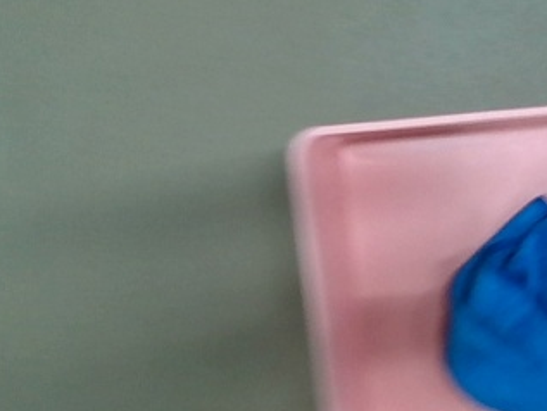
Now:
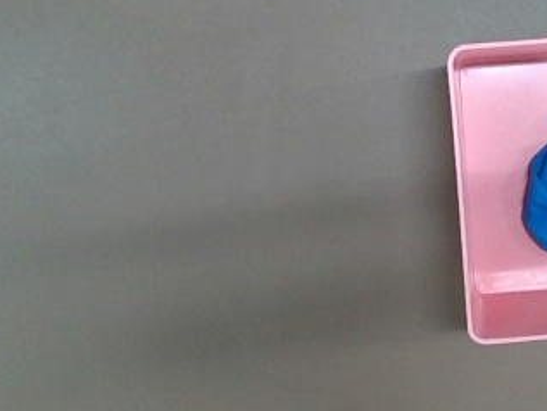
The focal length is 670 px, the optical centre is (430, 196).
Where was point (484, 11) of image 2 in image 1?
[375, 59]
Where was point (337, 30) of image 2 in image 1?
[156, 90]
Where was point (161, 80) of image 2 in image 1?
out of view
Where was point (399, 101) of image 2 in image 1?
[254, 193]
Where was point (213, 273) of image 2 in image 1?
out of view
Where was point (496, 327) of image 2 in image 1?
out of view
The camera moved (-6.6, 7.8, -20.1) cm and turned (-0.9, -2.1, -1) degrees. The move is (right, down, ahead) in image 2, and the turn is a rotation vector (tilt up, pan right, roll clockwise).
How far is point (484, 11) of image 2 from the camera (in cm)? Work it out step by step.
Same point in image 1: (375, 59)
Lens distortion: small
Without the rotation = (375, 59) rotated by (0.9, 2.1, 1) degrees = (402, 48)
Parallax in x = 402 − 484 = -82 px
Pixels from centre = 402 − 430 = -28 px
Depth = (focal length × move right − pixels from centre × move ahead) ÷ parallax = (670 × (-6.6) − (-28) × (-20.1)) ÷ (-82) = (-4422 − 562.8) ÷ (-82) = -4984.8 ÷ (-82) = 60.8 cm
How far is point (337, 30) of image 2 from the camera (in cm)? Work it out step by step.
Same point in image 1: (156, 90)
Lens distortion: small
Without the rotation = (156, 90) rotated by (0.9, 2.1, 1) degrees = (186, 76)
Parallax in x = 186 − 337 = -151 px
Pixels from centre = 186 − 430 = -244 px
Depth = (focal length × move right − pixels from centre × move ahead) ÷ parallax = (670 × (-6.6) − (-244) × (-20.1)) ÷ (-151) = (-4422 − 4904.4) ÷ (-151) = -9326.4 ÷ (-151) = 61.8 cm
